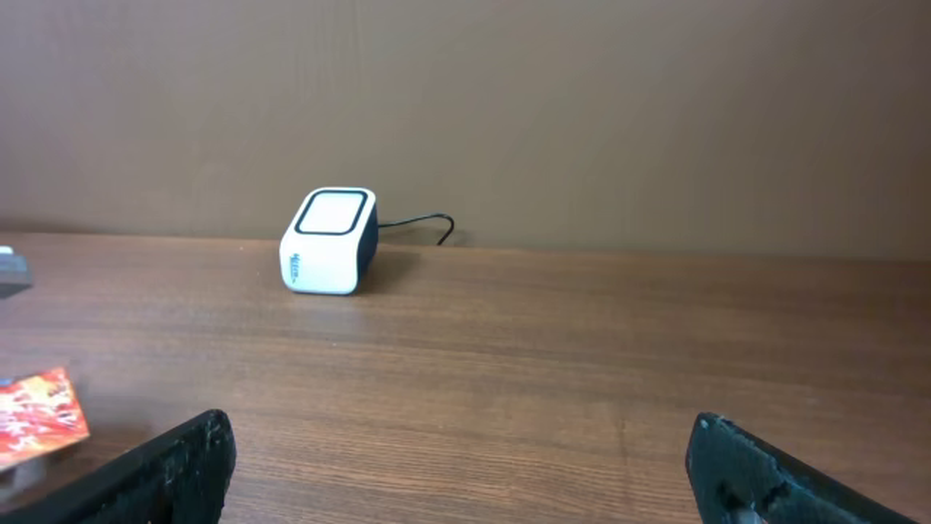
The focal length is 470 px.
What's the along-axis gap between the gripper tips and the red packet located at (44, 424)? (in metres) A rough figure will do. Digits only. 0.16
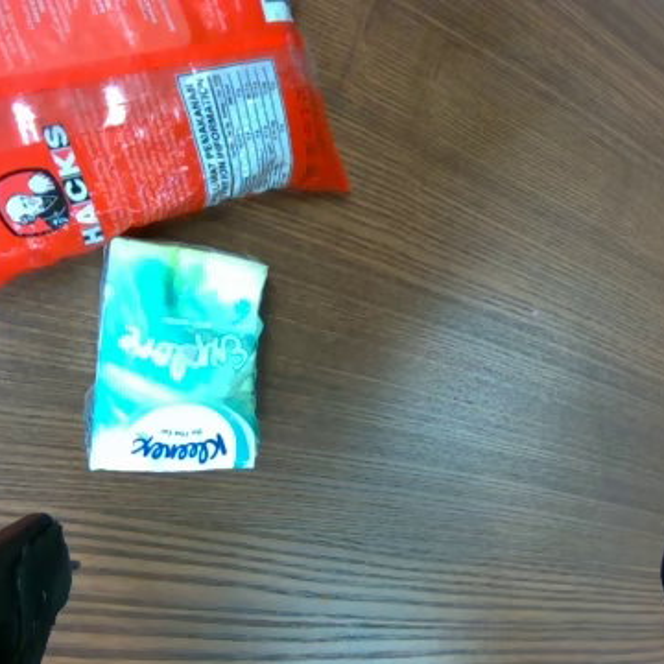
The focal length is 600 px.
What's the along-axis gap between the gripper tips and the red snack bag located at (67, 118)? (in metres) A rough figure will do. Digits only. 0.10
